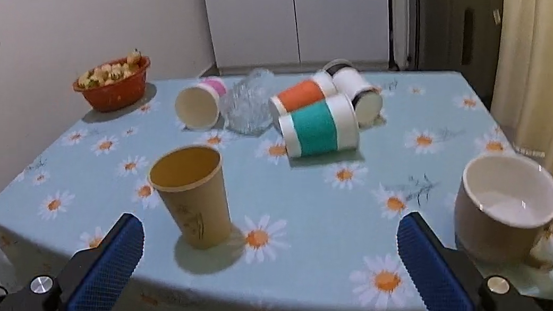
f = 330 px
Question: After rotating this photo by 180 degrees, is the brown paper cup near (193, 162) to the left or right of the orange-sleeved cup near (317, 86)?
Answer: right

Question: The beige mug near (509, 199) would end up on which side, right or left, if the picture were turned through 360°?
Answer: right

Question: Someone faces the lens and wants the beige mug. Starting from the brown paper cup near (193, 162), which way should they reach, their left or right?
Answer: left

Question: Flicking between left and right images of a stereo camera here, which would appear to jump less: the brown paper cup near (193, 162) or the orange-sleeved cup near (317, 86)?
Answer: the orange-sleeved cup

